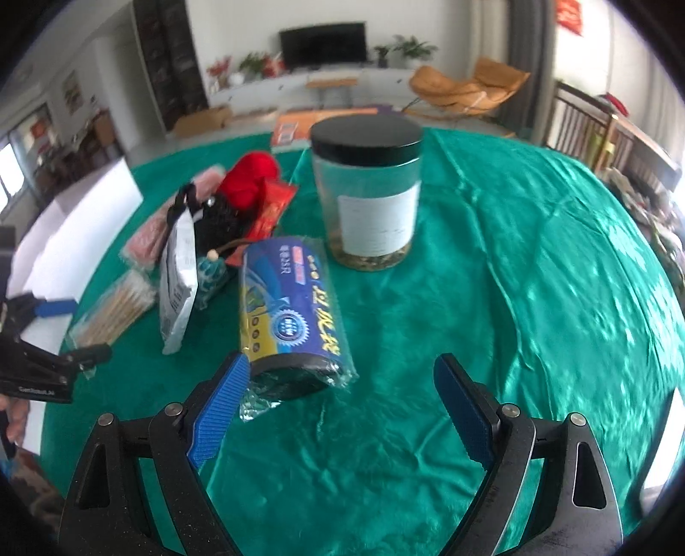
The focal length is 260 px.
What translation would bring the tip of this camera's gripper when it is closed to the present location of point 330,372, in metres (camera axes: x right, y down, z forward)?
(-0.006, 0.014, 0.016)

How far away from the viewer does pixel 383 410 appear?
6.27 inches

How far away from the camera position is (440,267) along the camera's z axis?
228mm

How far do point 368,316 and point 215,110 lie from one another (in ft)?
9.455

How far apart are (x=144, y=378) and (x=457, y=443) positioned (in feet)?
0.863

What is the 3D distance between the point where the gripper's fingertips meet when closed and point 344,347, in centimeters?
2.8

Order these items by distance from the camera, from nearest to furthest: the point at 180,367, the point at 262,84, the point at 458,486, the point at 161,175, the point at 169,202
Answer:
the point at 458,486, the point at 180,367, the point at 169,202, the point at 161,175, the point at 262,84

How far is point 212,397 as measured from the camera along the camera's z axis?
0.075 m

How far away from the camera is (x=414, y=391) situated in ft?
0.541

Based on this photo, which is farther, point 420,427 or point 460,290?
point 460,290

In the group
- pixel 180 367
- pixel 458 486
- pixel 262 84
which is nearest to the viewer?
pixel 458 486

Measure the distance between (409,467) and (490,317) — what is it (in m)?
0.132

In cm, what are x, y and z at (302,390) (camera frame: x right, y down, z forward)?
(-2.4, 6.9, 16.1)

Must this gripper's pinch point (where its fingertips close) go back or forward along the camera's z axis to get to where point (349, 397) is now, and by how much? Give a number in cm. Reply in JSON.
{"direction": "forward", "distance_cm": 3.8}

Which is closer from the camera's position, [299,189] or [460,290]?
[460,290]

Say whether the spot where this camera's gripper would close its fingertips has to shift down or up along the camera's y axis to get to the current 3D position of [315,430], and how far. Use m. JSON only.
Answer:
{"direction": "down", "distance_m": 0.060}

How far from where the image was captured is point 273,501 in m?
0.123

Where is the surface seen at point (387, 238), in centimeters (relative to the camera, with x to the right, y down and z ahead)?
(3.8, -3.6, 20.4)

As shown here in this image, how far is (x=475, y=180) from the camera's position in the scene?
32.0cm

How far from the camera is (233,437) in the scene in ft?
0.497

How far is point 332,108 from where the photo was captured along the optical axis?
216.8cm

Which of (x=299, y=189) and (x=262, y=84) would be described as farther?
(x=262, y=84)

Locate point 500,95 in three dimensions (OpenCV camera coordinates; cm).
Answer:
(118.3, -138.4, 130.2)

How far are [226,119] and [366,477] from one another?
3048mm

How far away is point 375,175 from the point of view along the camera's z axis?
161 millimetres

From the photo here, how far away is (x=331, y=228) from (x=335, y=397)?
0.130m

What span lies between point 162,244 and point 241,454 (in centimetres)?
26.8
